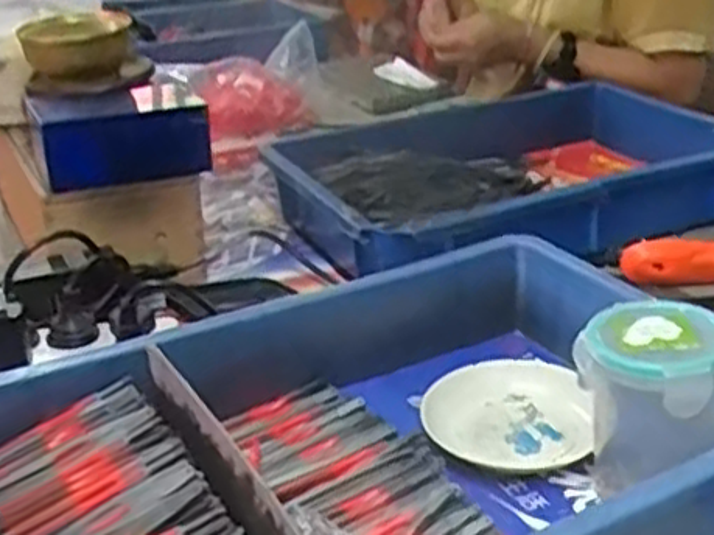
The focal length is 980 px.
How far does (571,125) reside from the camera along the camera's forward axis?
1148 millimetres

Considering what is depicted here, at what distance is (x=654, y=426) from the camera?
528mm

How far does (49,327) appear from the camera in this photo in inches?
28.46

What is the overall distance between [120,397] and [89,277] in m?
0.16

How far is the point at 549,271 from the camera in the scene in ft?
2.33

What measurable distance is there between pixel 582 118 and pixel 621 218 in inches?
12.92

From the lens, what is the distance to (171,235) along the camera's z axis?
818 mm

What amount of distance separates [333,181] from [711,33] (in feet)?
2.02

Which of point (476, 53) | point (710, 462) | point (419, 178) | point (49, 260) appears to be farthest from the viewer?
point (476, 53)

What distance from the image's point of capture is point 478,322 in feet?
2.34

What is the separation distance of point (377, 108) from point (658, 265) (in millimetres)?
569

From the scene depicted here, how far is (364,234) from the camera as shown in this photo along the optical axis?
78.2 cm

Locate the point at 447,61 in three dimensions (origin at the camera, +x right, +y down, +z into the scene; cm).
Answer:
(11.2, -25.6, 122.1)

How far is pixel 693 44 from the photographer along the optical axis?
3.996ft

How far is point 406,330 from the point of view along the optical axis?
69.6 centimetres

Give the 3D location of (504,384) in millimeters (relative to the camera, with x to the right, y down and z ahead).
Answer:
(100, 79, 660)

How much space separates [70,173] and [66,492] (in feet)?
1.07

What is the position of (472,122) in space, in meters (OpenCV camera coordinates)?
(0.124, -0.157, 1.060)

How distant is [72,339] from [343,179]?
0.32m

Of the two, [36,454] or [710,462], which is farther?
[36,454]

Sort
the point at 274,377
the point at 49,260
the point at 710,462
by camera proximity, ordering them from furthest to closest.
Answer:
the point at 49,260, the point at 274,377, the point at 710,462

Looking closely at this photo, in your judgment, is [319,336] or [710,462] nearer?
[710,462]

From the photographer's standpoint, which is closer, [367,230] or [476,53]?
[367,230]
